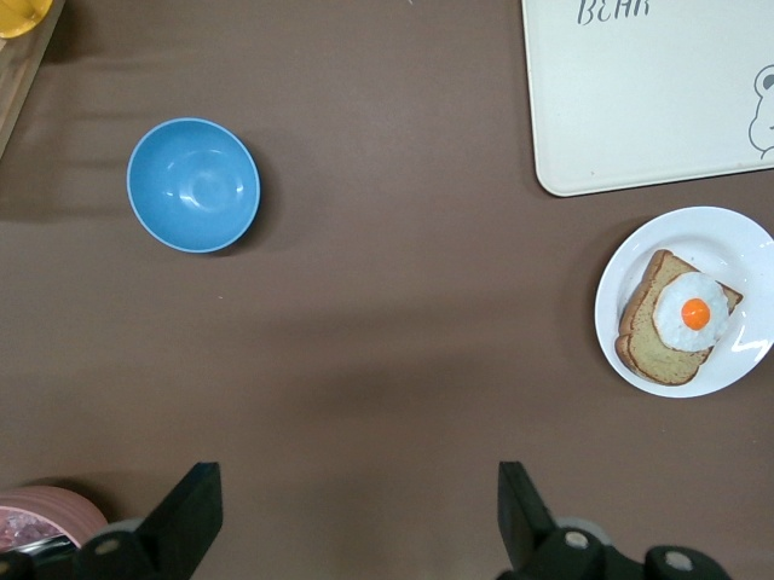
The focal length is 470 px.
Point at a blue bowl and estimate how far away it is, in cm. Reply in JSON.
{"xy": [191, 174], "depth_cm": 51.3}
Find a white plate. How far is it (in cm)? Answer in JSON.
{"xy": [721, 242], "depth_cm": 52.7}
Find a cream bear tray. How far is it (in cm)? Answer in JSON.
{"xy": [651, 91], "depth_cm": 51.4}
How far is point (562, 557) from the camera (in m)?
0.098
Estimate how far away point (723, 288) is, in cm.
53.6
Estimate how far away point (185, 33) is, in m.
0.496
